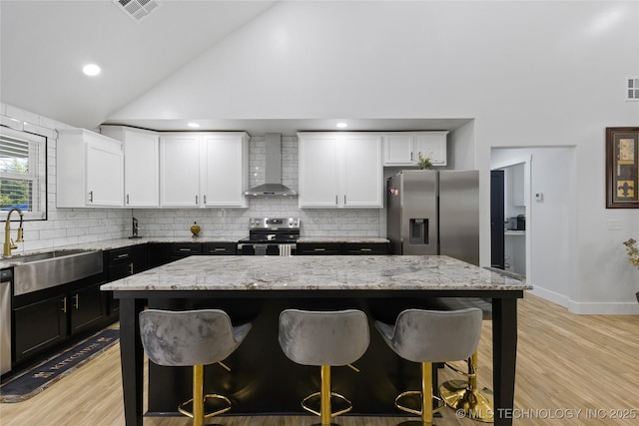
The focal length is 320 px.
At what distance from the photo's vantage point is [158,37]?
369 centimetres

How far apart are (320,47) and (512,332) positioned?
3899mm

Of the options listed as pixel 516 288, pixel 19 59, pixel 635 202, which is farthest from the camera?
pixel 635 202

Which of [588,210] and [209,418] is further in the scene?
[588,210]

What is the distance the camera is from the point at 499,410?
5.93 ft

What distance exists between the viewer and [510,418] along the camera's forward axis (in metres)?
1.79

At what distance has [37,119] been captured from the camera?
3.58 meters

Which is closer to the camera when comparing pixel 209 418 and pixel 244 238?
pixel 209 418

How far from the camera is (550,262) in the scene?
484 cm

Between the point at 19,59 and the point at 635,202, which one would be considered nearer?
the point at 19,59

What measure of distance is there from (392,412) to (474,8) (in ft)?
15.6

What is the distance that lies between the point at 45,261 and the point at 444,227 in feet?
13.8

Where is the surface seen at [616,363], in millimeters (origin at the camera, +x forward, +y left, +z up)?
(2867, -2639, -1340)

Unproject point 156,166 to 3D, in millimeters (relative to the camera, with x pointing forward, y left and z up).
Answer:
(4750, 2403, 691)

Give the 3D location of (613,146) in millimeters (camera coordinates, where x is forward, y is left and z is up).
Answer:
(4191, -3819, 869)

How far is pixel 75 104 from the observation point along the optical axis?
3.78 m

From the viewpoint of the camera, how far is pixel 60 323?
3064 millimetres

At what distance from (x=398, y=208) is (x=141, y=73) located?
11.8 feet

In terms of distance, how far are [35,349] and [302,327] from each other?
270 centimetres

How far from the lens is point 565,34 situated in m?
4.18

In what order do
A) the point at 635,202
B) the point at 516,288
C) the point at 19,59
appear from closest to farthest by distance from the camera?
1. the point at 516,288
2. the point at 19,59
3. the point at 635,202

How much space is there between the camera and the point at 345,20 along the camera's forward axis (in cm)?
423

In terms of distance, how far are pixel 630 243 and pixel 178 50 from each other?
241 inches
